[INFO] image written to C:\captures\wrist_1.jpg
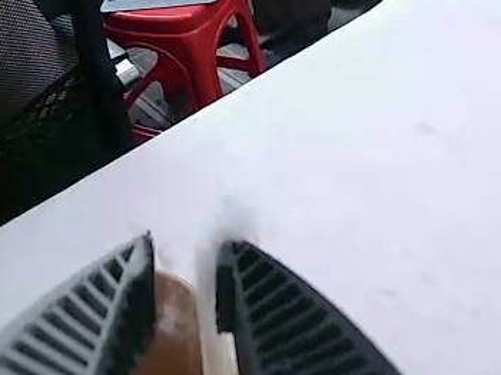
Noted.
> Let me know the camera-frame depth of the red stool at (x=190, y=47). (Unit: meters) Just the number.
1.375
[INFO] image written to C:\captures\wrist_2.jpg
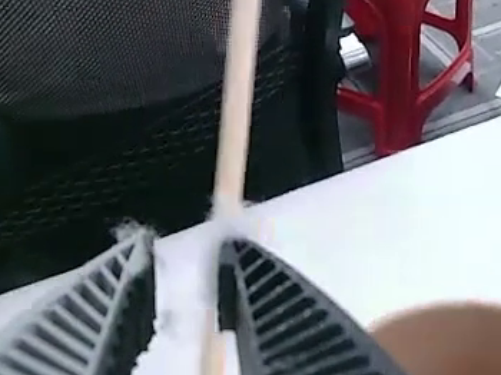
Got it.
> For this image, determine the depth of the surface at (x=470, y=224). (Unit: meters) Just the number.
0.402
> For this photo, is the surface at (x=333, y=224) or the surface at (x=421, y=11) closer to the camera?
surface at (x=333, y=224)
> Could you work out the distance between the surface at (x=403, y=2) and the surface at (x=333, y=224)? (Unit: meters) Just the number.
0.898
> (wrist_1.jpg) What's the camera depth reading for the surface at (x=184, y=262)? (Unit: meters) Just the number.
0.470
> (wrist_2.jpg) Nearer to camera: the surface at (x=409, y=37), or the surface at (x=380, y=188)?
surface at (x=380, y=188)
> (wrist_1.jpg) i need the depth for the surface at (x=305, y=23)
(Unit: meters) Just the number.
1.851
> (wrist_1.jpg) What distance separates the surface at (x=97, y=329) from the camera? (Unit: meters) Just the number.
0.104
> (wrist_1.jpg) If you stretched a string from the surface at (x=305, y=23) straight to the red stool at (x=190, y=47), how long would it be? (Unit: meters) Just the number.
0.584
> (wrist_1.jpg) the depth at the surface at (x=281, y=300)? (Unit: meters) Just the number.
0.113
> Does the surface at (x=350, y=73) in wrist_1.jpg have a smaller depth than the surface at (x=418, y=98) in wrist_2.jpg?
yes
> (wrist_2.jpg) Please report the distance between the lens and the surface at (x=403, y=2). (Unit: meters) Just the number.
1.202
